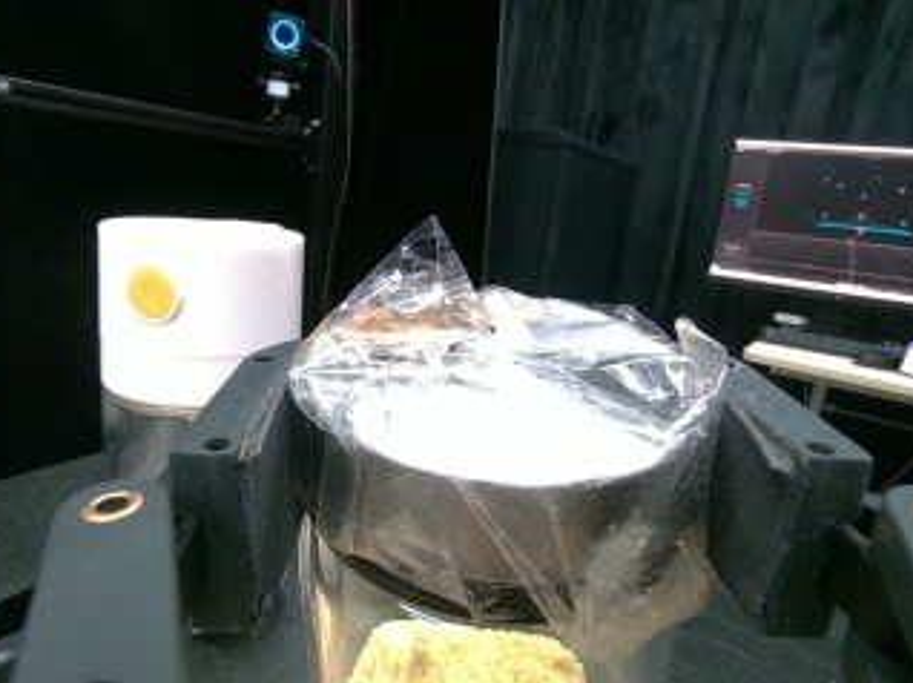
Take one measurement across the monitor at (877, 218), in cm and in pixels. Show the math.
Actual span ≈ 34.6 cm
Opposite edges: (867, 299), (887, 148)
Apparent span = √((887 - 867)² + (299 - 148)²) = 152 px
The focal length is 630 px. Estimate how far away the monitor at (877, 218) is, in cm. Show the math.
Distance = focal length × actual span / apparent span = 630 × 34.6 / 152 = 143.4 cm
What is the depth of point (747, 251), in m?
1.576
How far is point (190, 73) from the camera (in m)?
1.199
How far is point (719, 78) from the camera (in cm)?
181.5
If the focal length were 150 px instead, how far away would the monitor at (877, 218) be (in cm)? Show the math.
Distance = focal length × actual span / apparent span = 150 × 34.6 / 152 = 34.1 cm
